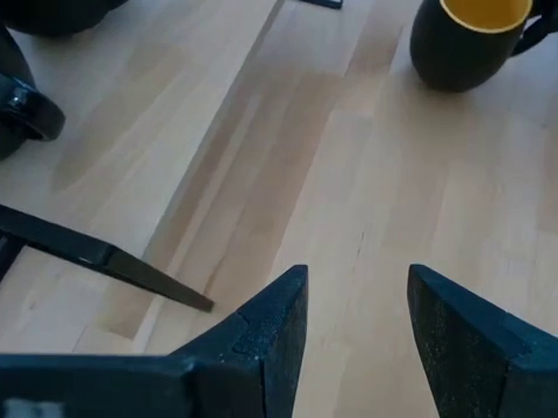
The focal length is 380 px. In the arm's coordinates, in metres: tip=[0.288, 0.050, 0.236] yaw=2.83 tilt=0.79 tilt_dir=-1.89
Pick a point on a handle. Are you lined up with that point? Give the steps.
Handle: pixel (12, 98)
Where the gripper would land, going straight down: (332, 353)
Error right in the image ≈ -0.167 m
Error up in the image ≈ 0.104 m
Image right, in the arm's axes = (cos(yaw), sin(yaw)) = (cos(2.83), sin(2.83)) = (-0.952, 0.307)
Image up, in the arm's axes = (-sin(yaw), cos(yaw)) = (-0.307, -0.952)
Move = error right * image right + error up * image up = -0.167 * (-0.952, 0.307) + 0.104 * (-0.307, -0.952) = (0.127, -0.150) m
New position = tip + move = (0.288, 0.050) + (0.127, -0.150) = (0.415, -0.100) m
Distance to move = sqrt(0.127^2 + (-0.150)^2) = 0.197 m
Lined up (within 0.02 m)? 0.197 >= 0.02, so no
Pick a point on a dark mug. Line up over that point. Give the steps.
Dark mug: pixel (466, 30)
Where the gripper would land, going straight down: (332, 353)
Error right in the image ≈ 0.118 m
Error up in the image ≈ 0.259 m
Image right, in the arm's axes = (cos(yaw), sin(yaw)) = (cos(2.83), sin(2.83)) = (-0.952, 0.307)
Image up, in the arm's axes = (-sin(yaw), cos(yaw)) = (-0.307, -0.952)
Move = error right * image right + error up * image up = 0.118 * (-0.952, 0.307) + 0.259 * (-0.307, -0.952) = (-0.192, -0.210) m
New position = tip + move = (0.288, 0.050) + (-0.192, -0.210) = (0.096, -0.160) m
Distance to move = sqrt((-0.192)^2 + (-0.210)^2) = 0.285 m
Lined up before the move (within 0.02 m)? 0.285 >= 0.02, so no
